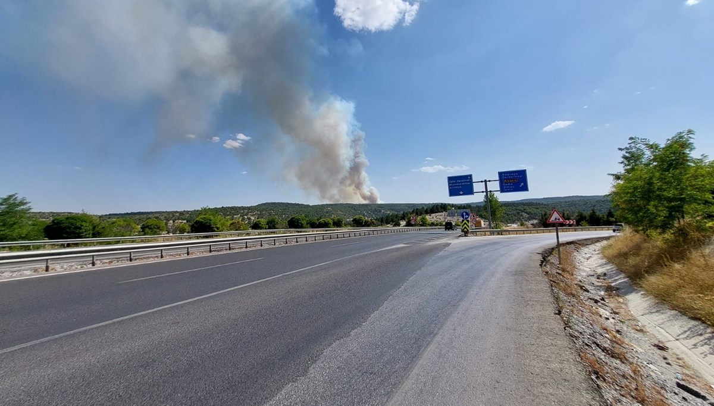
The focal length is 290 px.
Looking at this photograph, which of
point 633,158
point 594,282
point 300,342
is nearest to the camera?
point 300,342

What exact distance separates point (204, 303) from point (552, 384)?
6.05 meters

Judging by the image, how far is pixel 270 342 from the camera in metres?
4.11

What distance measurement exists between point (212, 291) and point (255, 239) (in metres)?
14.5

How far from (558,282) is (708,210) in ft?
19.3

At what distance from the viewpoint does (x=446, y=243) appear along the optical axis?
21.5 meters

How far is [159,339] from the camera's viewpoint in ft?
13.9

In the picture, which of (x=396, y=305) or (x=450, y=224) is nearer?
(x=396, y=305)

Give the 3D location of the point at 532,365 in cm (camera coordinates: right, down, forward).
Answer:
(216, 201, 357)

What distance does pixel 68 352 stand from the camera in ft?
12.6

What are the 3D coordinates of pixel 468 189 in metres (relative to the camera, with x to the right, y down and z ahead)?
(13.04, -1.56, 33.81)

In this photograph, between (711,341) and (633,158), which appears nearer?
(711,341)

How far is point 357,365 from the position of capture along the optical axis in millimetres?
3492

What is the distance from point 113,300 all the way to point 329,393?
6.26 metres

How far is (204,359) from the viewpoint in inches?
142

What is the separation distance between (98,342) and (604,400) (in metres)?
6.30

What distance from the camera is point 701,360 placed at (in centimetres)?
509

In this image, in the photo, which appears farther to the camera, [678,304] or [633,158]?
[633,158]

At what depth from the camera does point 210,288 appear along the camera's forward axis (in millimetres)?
7484

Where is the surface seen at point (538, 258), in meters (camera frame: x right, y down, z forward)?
(8.96, 2.71, 14.26)

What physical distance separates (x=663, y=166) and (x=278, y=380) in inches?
592

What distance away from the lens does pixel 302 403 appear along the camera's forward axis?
2.72m

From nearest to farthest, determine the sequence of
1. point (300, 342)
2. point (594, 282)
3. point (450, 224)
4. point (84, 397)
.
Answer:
point (84, 397)
point (300, 342)
point (594, 282)
point (450, 224)
